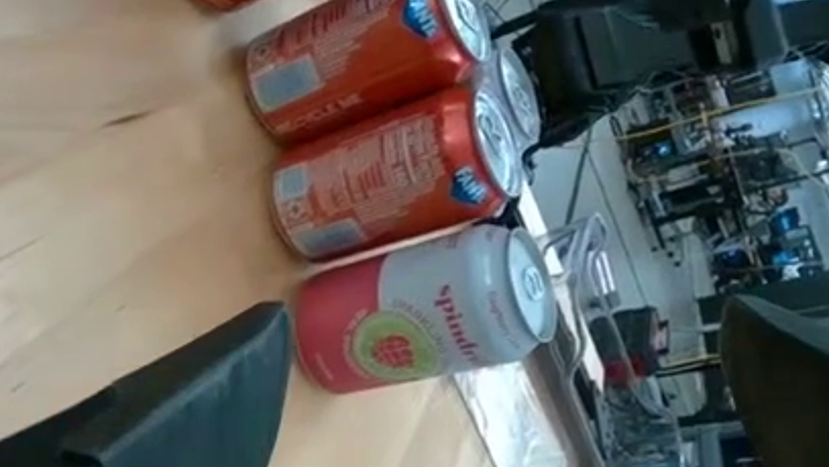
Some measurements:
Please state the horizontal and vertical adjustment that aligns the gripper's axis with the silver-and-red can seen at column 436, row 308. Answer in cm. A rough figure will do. Left by 1 cm, then down by 9 cm.
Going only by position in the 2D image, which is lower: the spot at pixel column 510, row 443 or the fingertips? The spot at pixel column 510, row 443.
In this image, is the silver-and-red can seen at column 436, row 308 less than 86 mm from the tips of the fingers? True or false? False.
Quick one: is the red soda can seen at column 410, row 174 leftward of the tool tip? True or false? True.
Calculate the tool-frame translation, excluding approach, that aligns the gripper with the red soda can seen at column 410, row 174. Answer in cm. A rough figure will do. Left by 2 cm, then down by 3 cm.
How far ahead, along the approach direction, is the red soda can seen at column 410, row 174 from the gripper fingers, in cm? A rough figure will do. 20 cm.
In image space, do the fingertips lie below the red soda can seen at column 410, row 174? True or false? True.
